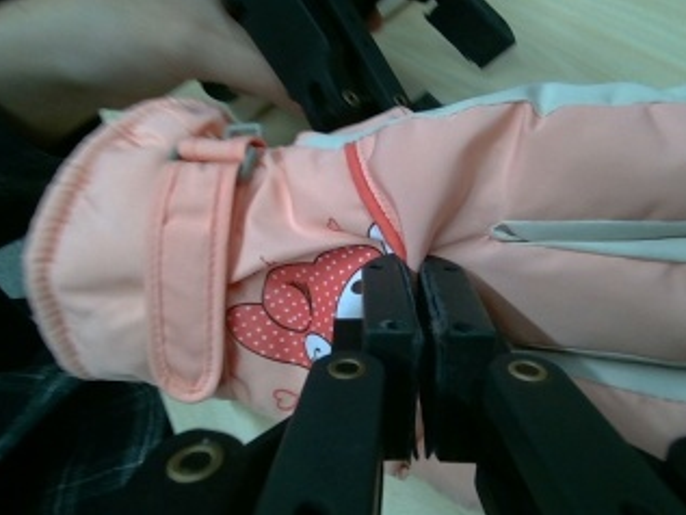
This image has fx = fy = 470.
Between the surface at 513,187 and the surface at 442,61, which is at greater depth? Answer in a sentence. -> Of the surface at 513,187 and the surface at 442,61, the one sitting further away is the surface at 442,61.
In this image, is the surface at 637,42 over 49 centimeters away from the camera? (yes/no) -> no
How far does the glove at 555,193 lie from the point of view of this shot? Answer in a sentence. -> The glove at 555,193 has a depth from the camera of 9.5 centimeters.
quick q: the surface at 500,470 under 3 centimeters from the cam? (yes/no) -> no
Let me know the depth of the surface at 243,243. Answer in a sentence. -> Relative to the camera, the surface at 243,243 sits at a depth of 12.4 centimeters.
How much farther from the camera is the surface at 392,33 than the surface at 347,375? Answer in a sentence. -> Relative to the surface at 347,375, the surface at 392,33 is further back by 22.9 centimeters.
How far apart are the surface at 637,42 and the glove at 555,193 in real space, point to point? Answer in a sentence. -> The actual distance between the surface at 637,42 and the glove at 555,193 is close to 19.2 centimeters.
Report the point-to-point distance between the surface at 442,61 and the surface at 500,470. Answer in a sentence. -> The distance of the surface at 442,61 from the surface at 500,470 is about 25.6 centimeters.
